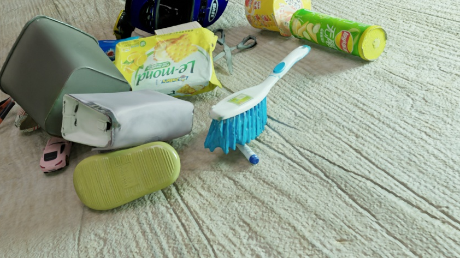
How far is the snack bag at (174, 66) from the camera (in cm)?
110.5
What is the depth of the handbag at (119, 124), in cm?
90.0
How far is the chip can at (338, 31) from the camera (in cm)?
107.3
